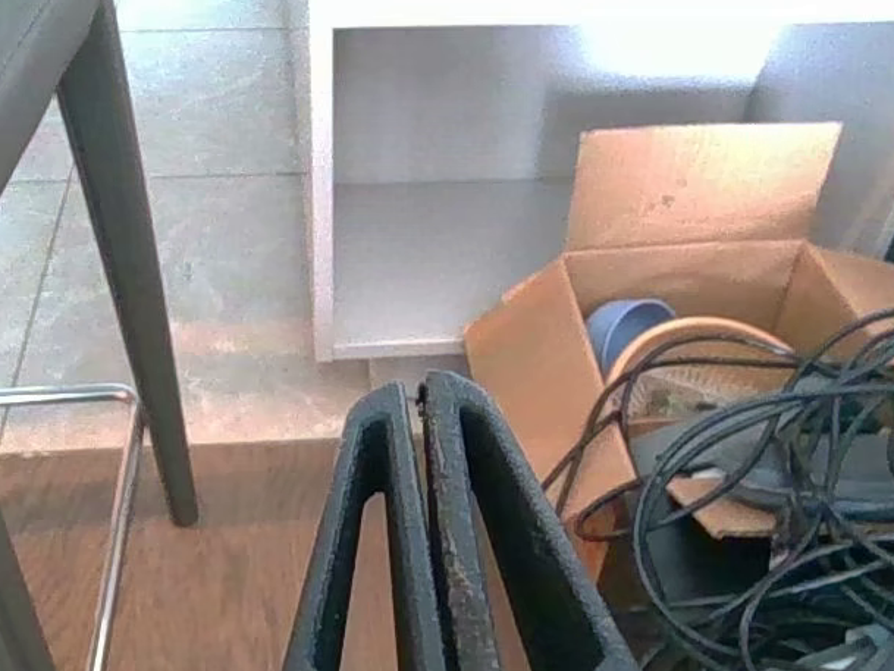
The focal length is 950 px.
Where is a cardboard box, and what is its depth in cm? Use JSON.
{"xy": [695, 193], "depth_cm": 87.9}
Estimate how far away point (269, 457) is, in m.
1.03
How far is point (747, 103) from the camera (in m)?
1.18
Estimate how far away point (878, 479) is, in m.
0.56
